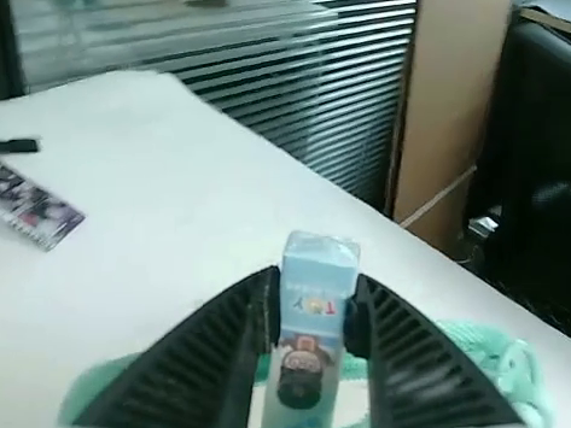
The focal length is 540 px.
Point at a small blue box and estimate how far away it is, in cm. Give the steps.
Pixel: (319, 258)
Opposite edges: (279, 337), (343, 346)
Size in the image = sqrt((343 - 279)^2 + (346 - 337)^2) = 65 px
Real size ≈ 1.6 cm
Distance from the camera = focal length * real size / size in the image = 540 * 1.6 / 65 = 13.3 cm
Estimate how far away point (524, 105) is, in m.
0.517
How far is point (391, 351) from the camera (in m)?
0.104
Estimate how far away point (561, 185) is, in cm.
52.8
